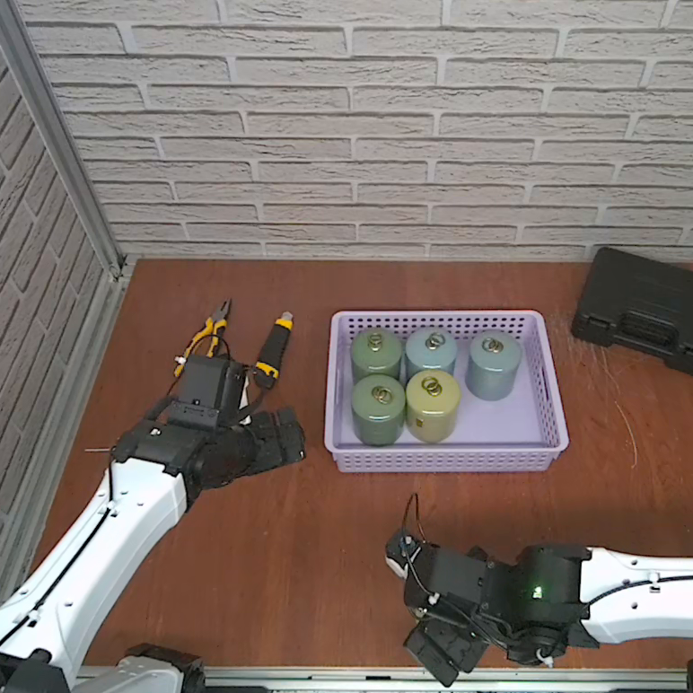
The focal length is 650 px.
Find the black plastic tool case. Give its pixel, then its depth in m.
(679, 313), 1.086 m
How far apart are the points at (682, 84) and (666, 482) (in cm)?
59.9
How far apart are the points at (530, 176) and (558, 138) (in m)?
0.084
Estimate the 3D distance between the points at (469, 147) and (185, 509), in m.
0.750
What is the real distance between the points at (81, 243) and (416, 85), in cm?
65.3
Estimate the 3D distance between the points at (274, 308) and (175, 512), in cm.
61.8
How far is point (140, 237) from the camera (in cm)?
123.3
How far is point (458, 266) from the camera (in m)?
1.237
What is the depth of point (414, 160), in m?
1.099
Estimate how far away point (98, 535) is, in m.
0.493
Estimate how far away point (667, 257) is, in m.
1.252
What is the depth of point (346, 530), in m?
0.908
